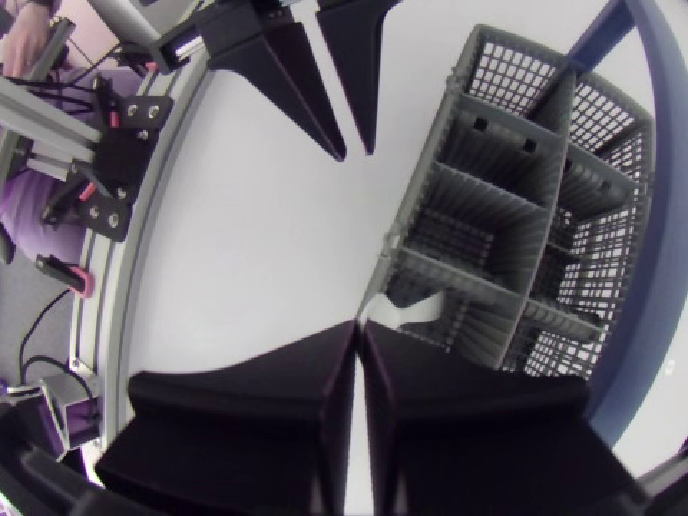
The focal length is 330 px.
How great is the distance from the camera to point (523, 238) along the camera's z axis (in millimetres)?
180

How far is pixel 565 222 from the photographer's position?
23.2 centimetres

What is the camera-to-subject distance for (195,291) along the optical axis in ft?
0.988

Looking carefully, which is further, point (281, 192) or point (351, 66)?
point (281, 192)

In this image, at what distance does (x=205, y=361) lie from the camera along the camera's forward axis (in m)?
0.295

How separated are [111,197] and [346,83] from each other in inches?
11.25

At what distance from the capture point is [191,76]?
28.4 cm

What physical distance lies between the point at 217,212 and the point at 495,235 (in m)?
0.257

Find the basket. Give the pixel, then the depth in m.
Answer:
(521, 215), 0.178 m

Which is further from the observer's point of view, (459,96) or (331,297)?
(331,297)

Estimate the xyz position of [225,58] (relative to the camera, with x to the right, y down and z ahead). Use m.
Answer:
(-0.052, -0.084, 0.114)

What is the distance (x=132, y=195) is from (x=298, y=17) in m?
0.277

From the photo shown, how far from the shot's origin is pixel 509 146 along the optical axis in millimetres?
186

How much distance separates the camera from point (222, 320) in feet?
0.967

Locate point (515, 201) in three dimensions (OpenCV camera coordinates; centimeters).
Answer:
(9.6, -3.1, 16.4)

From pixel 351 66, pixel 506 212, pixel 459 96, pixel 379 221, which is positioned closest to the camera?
pixel 351 66

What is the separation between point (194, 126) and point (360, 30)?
28.3cm

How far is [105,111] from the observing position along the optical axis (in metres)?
0.270
